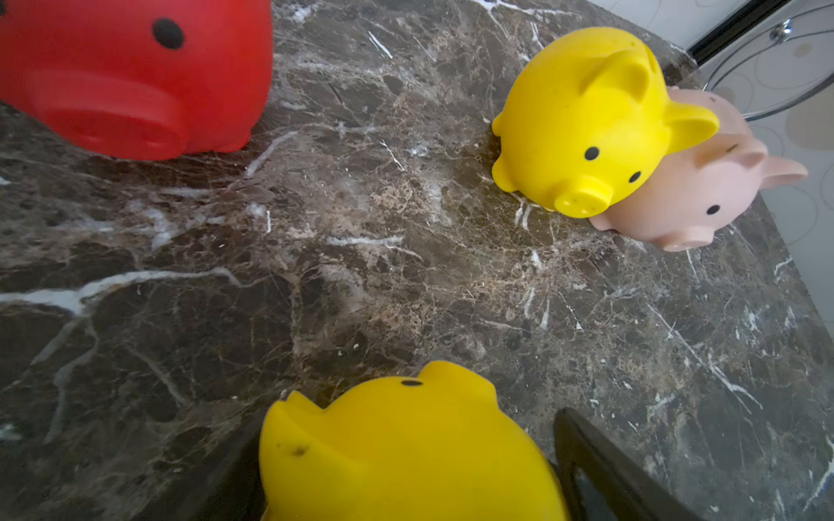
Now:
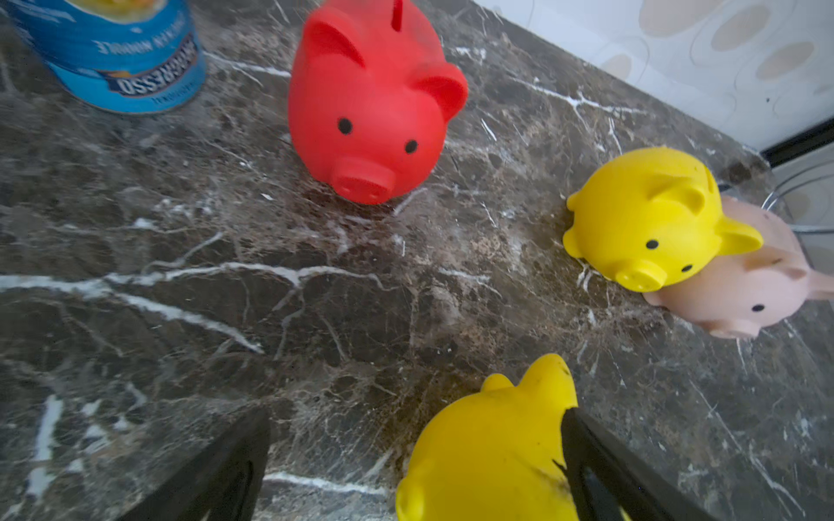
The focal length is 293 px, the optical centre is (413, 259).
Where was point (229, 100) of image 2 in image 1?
out of view
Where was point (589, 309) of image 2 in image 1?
[532, 250]
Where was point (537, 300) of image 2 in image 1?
[468, 253]
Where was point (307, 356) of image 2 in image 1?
[113, 418]
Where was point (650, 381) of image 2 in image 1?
[608, 316]
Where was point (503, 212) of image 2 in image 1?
[412, 150]
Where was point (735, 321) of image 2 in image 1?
[689, 230]
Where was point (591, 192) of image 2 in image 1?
[515, 101]
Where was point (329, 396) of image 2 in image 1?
[163, 468]
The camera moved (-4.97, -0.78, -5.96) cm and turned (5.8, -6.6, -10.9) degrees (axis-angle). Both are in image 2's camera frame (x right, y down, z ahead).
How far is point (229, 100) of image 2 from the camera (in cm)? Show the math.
In image 1: out of view, so can't triangulate
Depth by eye ≈ 21.8 cm
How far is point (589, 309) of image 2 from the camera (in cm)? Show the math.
In image 1: (532, 250)
Lens distortion: small
With the camera's turn undone = (532, 250) rotated by (-5.8, 6.6, 10.9) degrees = (571, 307)
Parallax in x = 571 - 589 = -18 px
Pixels from centre = 571 - 413 = 158 px
Depth = (focal length · move right - pixels from centre · move ahead) / parallax = (293 · (-4.97) - 158 · (-5.96)) / (-18) = (-1456.21 - (-941.68)) / (-18) = -514.53 / (-18) = 28.6 cm
